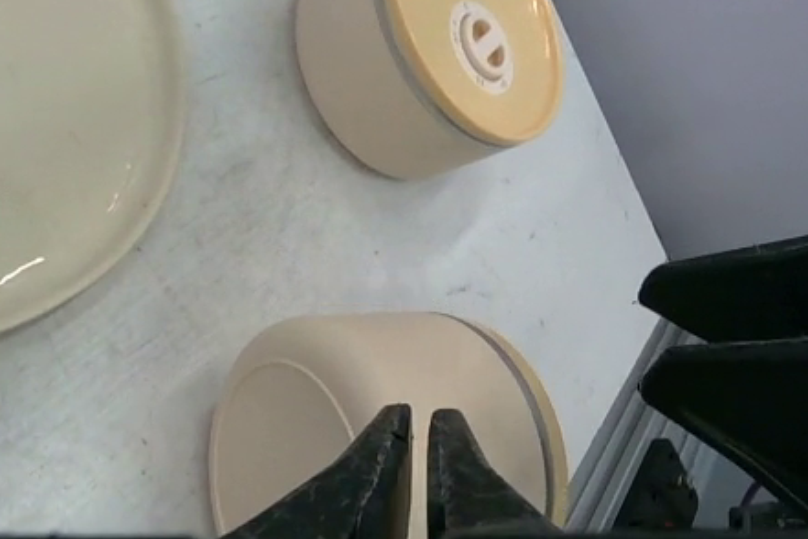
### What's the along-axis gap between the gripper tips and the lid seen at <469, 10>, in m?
0.232

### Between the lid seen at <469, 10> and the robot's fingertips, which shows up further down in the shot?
the robot's fingertips

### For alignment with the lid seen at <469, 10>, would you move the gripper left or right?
right

